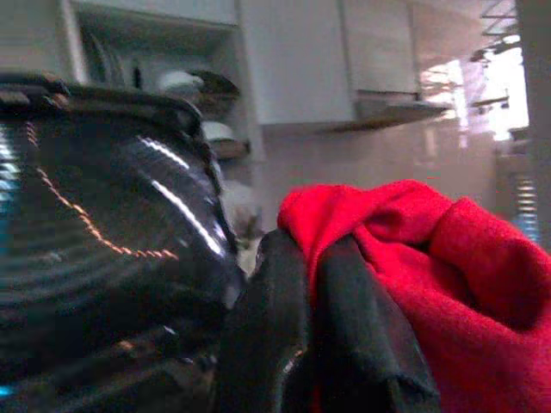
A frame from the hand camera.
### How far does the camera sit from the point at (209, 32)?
95.8 cm

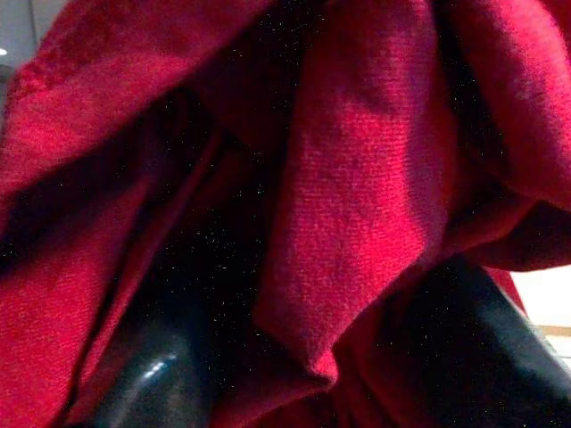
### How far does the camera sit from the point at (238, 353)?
6.8 cm

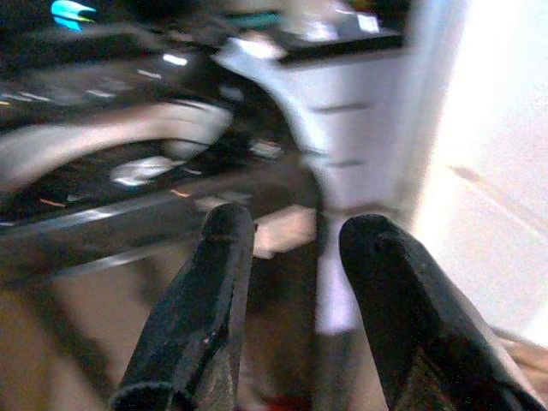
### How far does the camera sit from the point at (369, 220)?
9.2 cm

